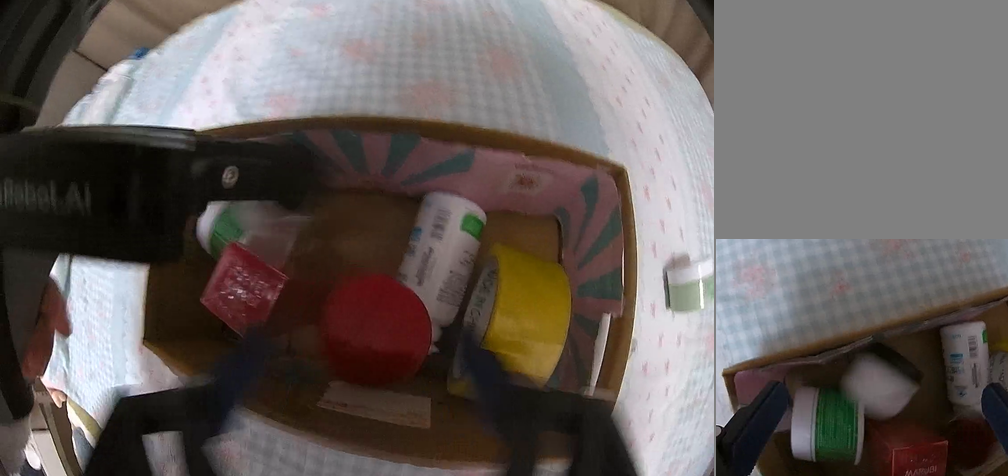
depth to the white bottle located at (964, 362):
0.205 m.
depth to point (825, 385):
0.228 m.
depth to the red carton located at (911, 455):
0.148 m.
